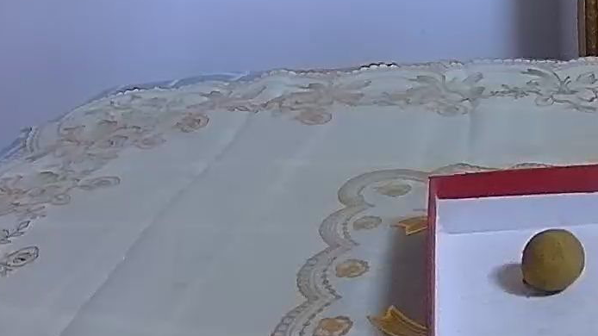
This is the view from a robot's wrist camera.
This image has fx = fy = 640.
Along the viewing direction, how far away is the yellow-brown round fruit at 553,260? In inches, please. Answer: 11.4
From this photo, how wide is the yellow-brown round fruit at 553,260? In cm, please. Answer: 3.2
